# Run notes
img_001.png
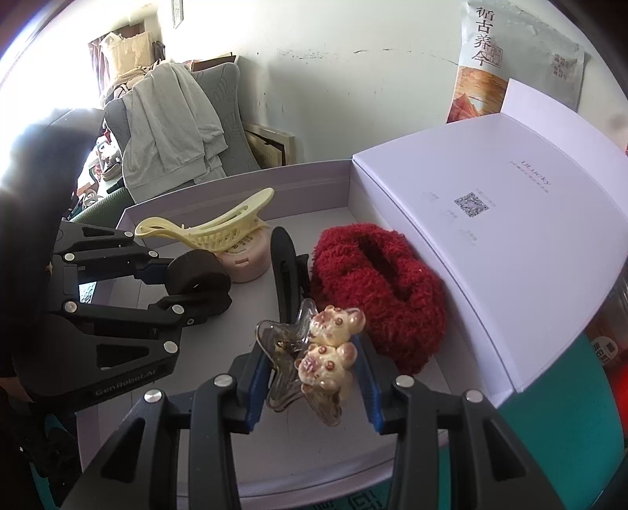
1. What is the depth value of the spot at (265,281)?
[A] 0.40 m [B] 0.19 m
B
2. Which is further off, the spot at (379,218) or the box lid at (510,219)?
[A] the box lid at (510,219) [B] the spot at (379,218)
B
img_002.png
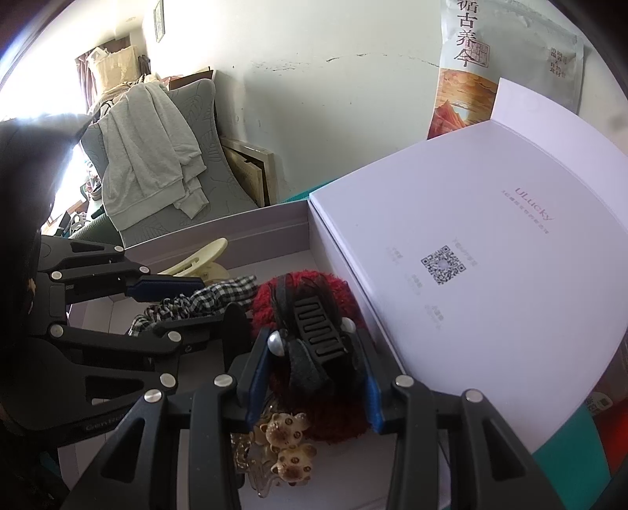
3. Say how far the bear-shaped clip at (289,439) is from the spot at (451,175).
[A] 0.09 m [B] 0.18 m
B
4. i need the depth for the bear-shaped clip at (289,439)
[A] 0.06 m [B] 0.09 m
B
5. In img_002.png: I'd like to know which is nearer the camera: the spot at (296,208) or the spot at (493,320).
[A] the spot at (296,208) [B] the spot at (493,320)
B
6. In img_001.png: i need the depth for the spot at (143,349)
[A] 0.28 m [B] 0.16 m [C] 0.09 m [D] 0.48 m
C
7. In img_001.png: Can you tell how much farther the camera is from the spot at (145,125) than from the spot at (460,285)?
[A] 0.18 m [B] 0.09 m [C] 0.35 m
C
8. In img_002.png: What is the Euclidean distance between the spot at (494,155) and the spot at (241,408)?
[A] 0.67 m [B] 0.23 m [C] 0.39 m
B
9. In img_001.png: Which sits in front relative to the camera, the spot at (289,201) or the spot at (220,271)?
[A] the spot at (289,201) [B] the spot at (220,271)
B
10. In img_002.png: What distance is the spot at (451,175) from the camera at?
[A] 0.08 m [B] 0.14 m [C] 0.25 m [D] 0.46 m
B
